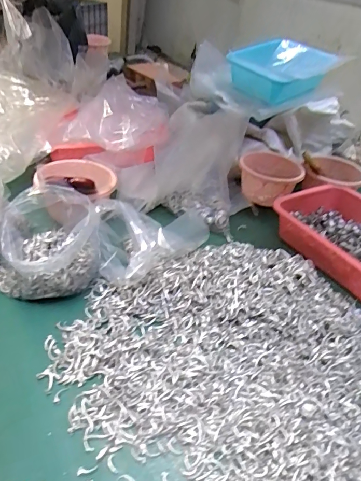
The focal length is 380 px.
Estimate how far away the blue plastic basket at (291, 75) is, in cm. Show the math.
Opposite edges: (233, 86), (338, 56)
Actual size: about 27.1 cm
Apparent size = sqrt((338 - 233)^2 + (86 - 56)^2) = 109 px
Depth = focal length * actual size / apparent size = 380 * 27.1 / 109 = 94.5 cm
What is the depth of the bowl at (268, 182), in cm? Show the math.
Opposite edges: (240, 176), (304, 176)
Actual size: about 15.1 cm
Apparent size = 304 - 240 = 64 px
Depth = focal length * actual size / apparent size = 380 * 15.1 / 64 = 89.7 cm
